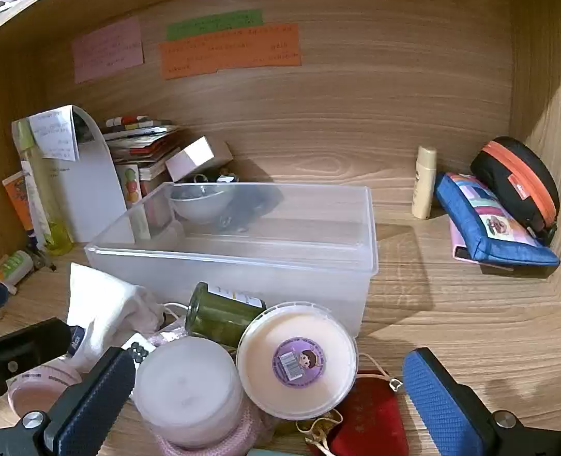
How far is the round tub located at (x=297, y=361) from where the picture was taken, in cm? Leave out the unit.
16.3
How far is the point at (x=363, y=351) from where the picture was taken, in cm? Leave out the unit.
23.6
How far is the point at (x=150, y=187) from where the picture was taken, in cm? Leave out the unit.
40.7
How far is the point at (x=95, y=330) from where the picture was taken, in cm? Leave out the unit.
20.7
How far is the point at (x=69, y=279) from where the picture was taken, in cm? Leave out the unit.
34.9
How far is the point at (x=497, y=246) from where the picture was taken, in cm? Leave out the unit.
27.1
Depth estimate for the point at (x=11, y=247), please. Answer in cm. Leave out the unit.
39.4
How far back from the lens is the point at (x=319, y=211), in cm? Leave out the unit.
36.8
